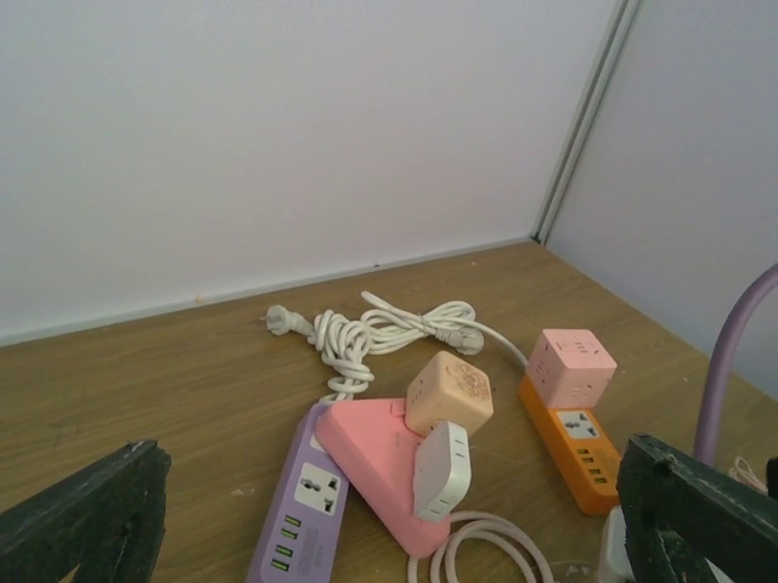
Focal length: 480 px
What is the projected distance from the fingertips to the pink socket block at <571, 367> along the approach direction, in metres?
That'd be 0.311 metres.
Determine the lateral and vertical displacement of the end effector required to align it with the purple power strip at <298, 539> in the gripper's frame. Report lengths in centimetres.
Go 6.3 centimetres left and 22.3 centimetres down.
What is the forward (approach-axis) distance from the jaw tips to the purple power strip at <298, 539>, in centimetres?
15.3 centimetres in the pointing direction.
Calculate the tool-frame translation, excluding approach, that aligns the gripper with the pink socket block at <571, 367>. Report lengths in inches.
It's 6.9 inches right and 7.3 inches down in the gripper's frame.
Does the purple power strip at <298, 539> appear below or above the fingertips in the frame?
In the frame, the purple power strip at <298, 539> is below the fingertips.
